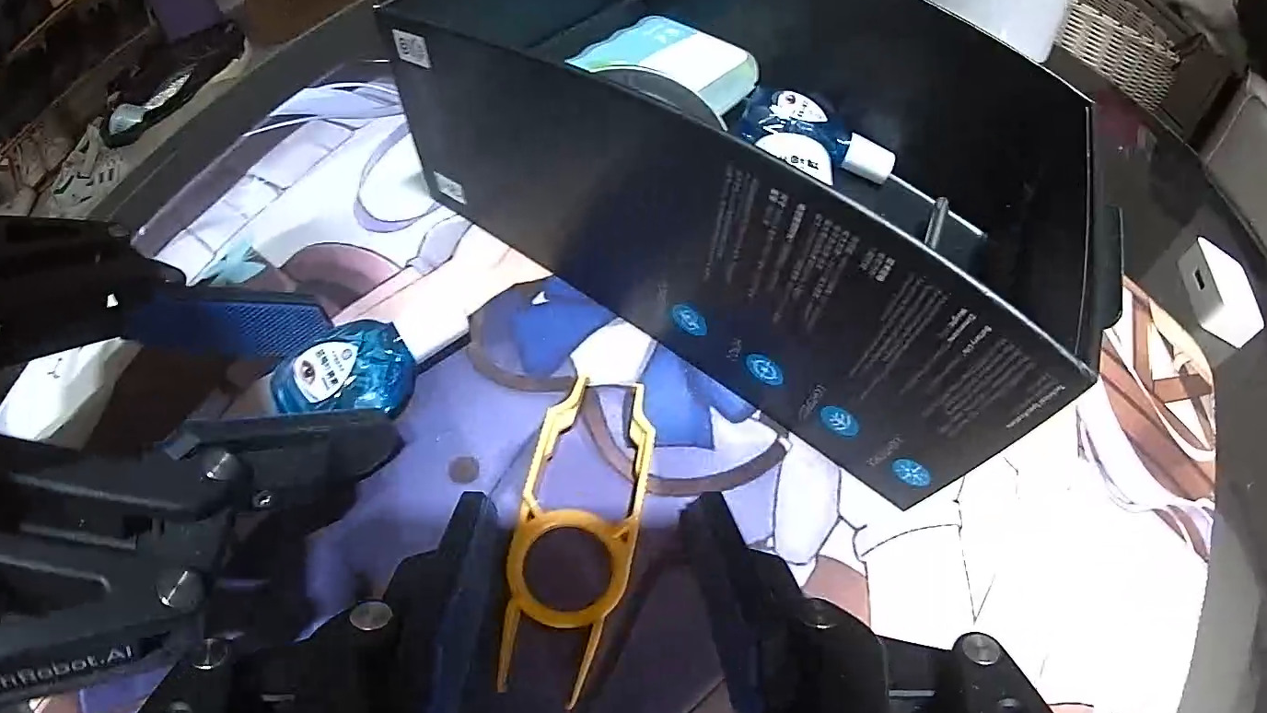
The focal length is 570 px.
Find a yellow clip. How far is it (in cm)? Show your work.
Position in the image: (618, 535)
Edge pixels: (516, 526), (633, 552)
Span in pixels = √((633 - 516)² + (552 - 526)²) = 120 px
Real span ≈ 2.8 cm
Depth = focal length × real span / span in pixels = 570 × 2.8 / 120 = 13.3 cm
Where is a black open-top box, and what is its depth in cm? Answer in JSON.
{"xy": [910, 360], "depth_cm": 9.1}
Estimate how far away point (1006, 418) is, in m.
0.08
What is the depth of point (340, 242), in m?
0.17
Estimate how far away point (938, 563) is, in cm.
11.9
